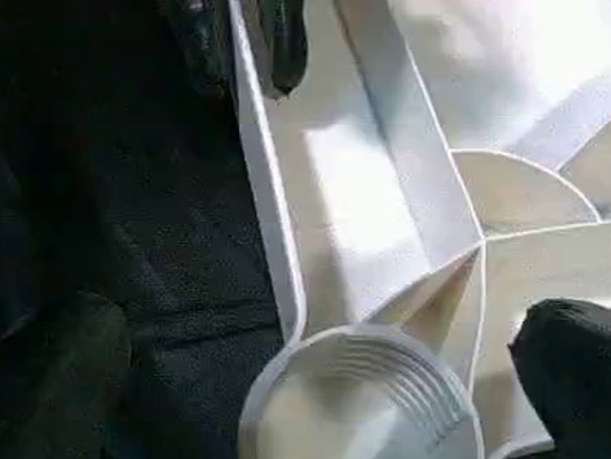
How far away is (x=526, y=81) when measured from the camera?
23.1 cm

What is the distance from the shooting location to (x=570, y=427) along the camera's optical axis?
84mm

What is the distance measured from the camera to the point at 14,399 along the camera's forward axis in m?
0.065

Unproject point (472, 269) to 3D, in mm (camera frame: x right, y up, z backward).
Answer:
(43, -11, -158)

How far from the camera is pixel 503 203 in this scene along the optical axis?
17.8cm

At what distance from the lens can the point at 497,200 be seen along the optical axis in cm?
17.8

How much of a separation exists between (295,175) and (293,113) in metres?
0.025

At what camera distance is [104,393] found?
85 mm

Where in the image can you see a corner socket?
(358, 450)

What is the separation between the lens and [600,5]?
262mm

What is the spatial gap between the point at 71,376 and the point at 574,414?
6.7 centimetres

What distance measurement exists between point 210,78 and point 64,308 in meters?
0.134

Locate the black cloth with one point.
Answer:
(88, 195)

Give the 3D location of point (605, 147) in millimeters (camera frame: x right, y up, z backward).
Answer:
(105, 28, -218)

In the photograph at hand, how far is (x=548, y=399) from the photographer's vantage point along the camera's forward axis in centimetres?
9.0
